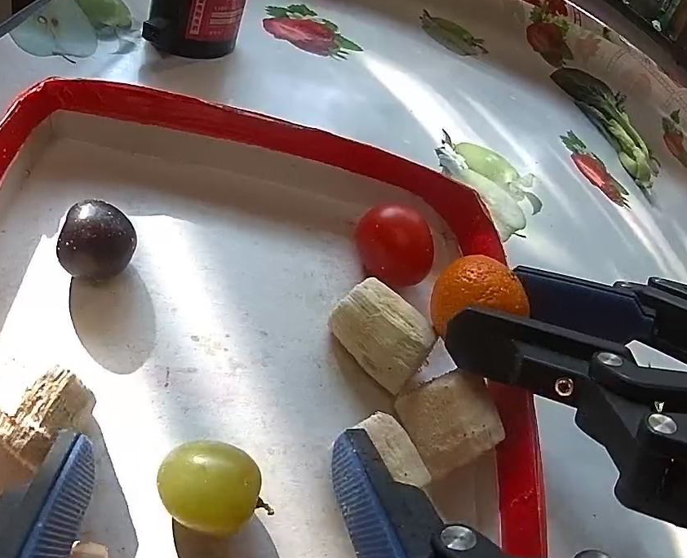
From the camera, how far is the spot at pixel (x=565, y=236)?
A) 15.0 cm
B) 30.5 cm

B

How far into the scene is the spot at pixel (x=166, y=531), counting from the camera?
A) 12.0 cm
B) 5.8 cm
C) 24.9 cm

A

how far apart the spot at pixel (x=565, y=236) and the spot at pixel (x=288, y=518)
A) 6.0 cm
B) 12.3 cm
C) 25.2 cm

C

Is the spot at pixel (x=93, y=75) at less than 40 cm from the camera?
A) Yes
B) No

A

